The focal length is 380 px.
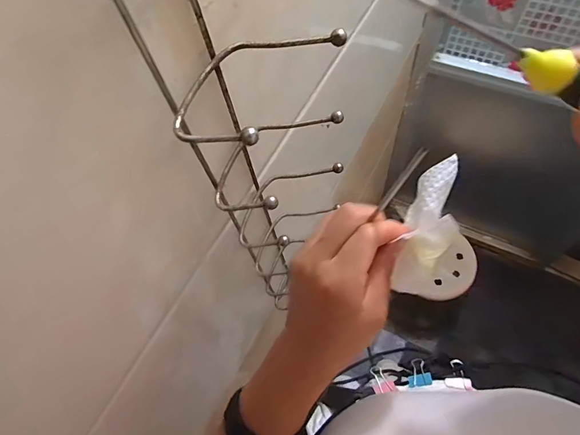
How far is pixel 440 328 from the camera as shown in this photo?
1.483 metres

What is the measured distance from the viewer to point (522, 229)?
1525 mm

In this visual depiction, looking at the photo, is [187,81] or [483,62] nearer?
[187,81]

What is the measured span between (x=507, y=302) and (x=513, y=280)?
0.093m

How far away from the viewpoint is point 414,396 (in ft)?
1.036

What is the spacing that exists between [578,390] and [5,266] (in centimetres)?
173.4

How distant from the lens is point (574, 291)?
4.767 feet

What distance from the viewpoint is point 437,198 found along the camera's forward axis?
0.805 feet

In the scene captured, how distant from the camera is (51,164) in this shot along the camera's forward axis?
1.078ft

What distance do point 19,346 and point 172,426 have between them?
268 mm

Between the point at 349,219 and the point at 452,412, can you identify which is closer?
the point at 349,219

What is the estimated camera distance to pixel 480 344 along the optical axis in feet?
4.756

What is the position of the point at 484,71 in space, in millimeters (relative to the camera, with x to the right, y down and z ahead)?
(526, -394, 1026)

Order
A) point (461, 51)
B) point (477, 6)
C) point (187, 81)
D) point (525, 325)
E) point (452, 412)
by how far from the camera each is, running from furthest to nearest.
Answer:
point (525, 325), point (461, 51), point (477, 6), point (452, 412), point (187, 81)

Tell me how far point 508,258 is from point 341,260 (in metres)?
1.561

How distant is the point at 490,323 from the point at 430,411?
1394 millimetres

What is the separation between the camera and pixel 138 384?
47.7cm

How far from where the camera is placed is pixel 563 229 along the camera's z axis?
4.654 feet

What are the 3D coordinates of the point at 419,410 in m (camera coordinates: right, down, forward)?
(0.100, 0.150, 0.294)

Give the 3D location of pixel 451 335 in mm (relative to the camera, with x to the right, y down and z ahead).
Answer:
(626, 457, 1467)

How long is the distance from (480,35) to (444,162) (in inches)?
35.62

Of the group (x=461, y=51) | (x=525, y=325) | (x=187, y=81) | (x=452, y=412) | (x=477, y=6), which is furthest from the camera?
(x=525, y=325)

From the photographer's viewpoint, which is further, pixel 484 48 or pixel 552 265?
pixel 552 265
